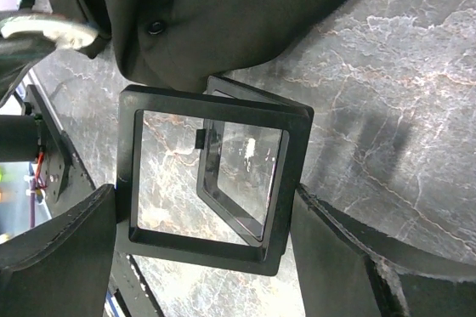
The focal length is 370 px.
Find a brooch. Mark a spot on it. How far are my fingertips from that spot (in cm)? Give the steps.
Where the fingertips would meet: pixel (204, 190), depth ≈ 15.0 cm
Brooch: pixel (47, 27), depth ≈ 16.2 cm
Forward = object depth - fingertip depth = 16.2 - 15.0 = 1.2 cm
Right of the fingertips ≈ -7.0 cm
Down from the fingertips ≈ -7.1 cm
Total distance = √(forward² + right² + down²) = √(1.2² + (-7.0)² + (-7.1)²) = 10.0 cm
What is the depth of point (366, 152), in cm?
15.8
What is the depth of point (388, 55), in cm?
15.1
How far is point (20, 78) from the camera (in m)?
0.199
